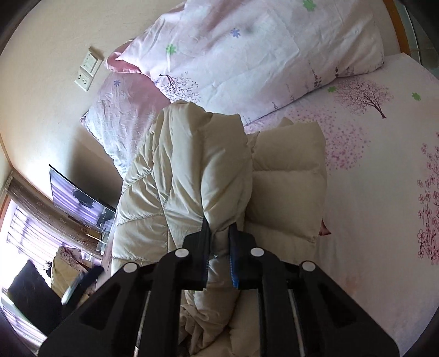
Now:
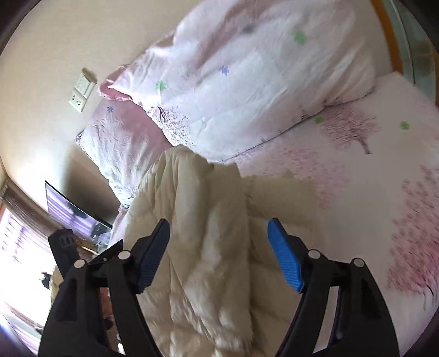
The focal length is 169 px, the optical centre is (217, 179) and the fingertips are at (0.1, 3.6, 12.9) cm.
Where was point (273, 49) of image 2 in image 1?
[284, 13]
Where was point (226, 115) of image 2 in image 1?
[237, 79]
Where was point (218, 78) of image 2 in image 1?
[229, 41]
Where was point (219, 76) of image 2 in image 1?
[230, 39]
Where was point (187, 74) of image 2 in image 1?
[198, 37]
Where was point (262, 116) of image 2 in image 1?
[275, 80]
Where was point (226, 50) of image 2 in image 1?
[238, 14]
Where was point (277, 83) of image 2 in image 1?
[289, 46]
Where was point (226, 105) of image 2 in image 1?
[238, 68]
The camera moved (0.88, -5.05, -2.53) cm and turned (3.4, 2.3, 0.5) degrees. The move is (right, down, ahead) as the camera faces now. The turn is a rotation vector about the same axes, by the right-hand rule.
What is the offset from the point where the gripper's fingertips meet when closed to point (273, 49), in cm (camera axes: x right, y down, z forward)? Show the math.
Same point in image 1: (284, 13)
Lens distortion: too large to triangulate
Estimated depth ≈ 19.8 cm
Right of the camera ≈ 9.0 cm
Down from the camera ≈ -20.6 cm
Offset = (right, down, depth) - fingertips = (9.0, -20.6, 19.8) - (0.1, 3.6, 12.9) = (8.9, -24.2, 6.9) cm
Would the fingertips close on that exact spot? no
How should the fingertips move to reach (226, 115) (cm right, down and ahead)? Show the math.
Same point in image 1: (237, 79)
Lens distortion: too large to triangulate
Estimated depth ≈ 33.7 cm
Right of the camera ≈ 1.9 cm
Down from the camera ≈ -13.3 cm
Offset = (right, down, depth) - fingertips = (1.9, -13.3, 33.7) - (0.1, 3.6, 12.9) = (1.8, -16.9, 20.8) cm
Would the fingertips close on that exact spot? no
